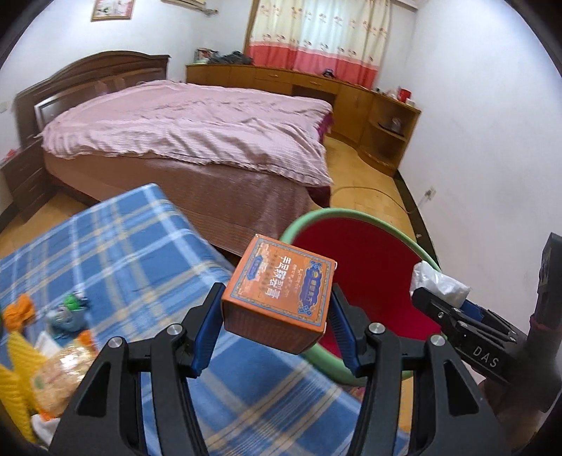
Query: How much farther from the camera is the surface at (278,84) than the red bin located at (365,267)? No need to be exact.
Result: 200 cm.
Query: Distance of the orange box located at (279,296) from the lens? No need to be exact.
Result: 9 cm.
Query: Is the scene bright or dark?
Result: Bright
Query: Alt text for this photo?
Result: A robot gripper holds an orange box beside a red bin with a green rim in a bedroom.
Query: nearer the camera? the surface at (181,123) or the blue cloth located at (116,246)
Result: The blue cloth located at (116,246).
Query: what depth is the surface at (217,84) at
No need to be exact.
Result: 247 cm.
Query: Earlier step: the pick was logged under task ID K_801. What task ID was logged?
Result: K_801
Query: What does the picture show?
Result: Black gripper jaws hold an orange box in a bedroom, with a checked blue cloth, a red and green bin and a pink-covered bed around it.
